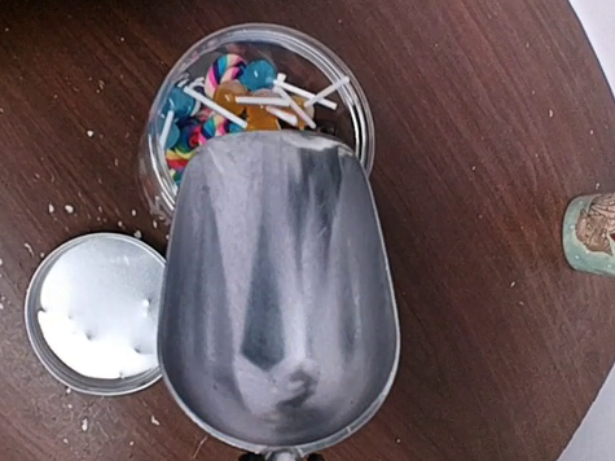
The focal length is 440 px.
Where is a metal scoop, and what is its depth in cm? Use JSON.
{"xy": [251, 232], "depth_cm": 11.6}
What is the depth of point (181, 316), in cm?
10.5
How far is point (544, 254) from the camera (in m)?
0.352
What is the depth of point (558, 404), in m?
0.377
